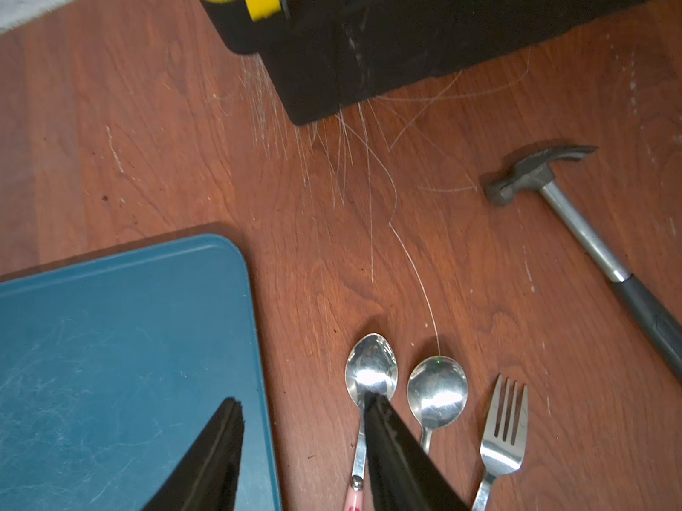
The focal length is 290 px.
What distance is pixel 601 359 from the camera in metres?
0.209

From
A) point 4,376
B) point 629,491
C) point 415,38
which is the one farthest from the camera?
point 4,376

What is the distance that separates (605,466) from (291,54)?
0.980ft

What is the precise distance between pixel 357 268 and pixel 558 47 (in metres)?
0.218

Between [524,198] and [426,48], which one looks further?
[524,198]

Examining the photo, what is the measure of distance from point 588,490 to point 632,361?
0.080m

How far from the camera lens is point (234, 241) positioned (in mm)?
233

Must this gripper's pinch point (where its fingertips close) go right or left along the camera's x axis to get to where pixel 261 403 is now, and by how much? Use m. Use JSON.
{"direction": "left", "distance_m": 0.050}

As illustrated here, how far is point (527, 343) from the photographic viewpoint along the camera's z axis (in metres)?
0.212

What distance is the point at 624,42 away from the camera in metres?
0.234

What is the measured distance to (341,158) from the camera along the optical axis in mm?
236

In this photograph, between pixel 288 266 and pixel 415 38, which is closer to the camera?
pixel 415 38

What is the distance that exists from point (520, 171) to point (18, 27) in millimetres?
542

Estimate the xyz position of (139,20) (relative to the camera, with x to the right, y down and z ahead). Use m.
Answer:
(-0.210, -0.229, 0.271)

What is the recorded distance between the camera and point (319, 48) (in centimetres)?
15.9

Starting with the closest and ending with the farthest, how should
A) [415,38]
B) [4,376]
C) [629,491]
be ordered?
[415,38] → [629,491] → [4,376]

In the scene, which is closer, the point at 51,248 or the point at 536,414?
the point at 536,414

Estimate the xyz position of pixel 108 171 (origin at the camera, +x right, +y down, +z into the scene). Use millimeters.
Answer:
(-225, -76, 251)

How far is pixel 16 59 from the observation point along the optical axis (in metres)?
0.280

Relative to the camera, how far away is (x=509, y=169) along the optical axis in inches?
8.92

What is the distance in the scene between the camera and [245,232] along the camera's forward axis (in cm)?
23.4

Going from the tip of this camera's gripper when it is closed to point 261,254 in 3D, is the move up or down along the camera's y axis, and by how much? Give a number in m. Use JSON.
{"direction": "up", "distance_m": 0.050}

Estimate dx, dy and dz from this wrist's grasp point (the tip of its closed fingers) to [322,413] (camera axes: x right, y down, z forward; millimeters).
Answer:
(-4, 60, 119)

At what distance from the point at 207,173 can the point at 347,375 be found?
196 millimetres

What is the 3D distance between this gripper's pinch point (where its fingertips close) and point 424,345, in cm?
13.9

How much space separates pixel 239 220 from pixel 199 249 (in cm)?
4.2

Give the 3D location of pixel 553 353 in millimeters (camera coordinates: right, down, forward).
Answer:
(139, 61, 211)
